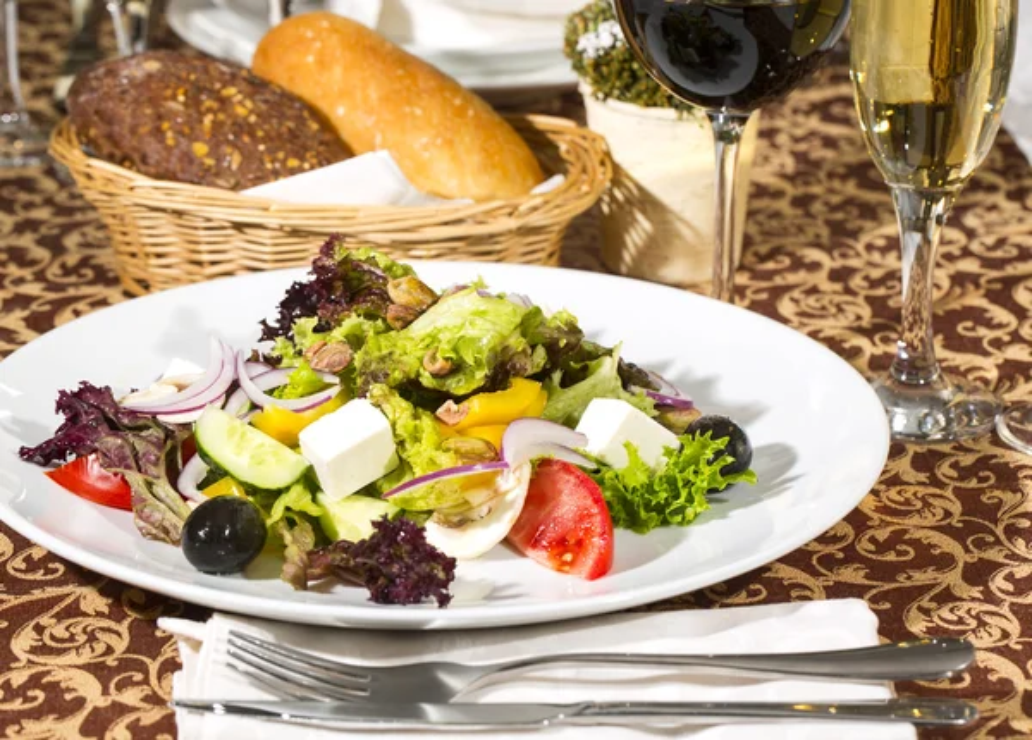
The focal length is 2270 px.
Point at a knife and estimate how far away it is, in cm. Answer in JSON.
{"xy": [583, 713], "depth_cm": 63.4}
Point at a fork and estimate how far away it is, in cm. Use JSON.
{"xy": [465, 677], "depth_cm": 65.3}
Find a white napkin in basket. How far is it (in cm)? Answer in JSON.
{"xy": [362, 185], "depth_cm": 95.0}
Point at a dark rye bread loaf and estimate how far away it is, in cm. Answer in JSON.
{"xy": [198, 121], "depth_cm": 97.4}
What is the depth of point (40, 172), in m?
1.106
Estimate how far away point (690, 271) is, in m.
0.974
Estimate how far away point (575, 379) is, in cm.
77.2
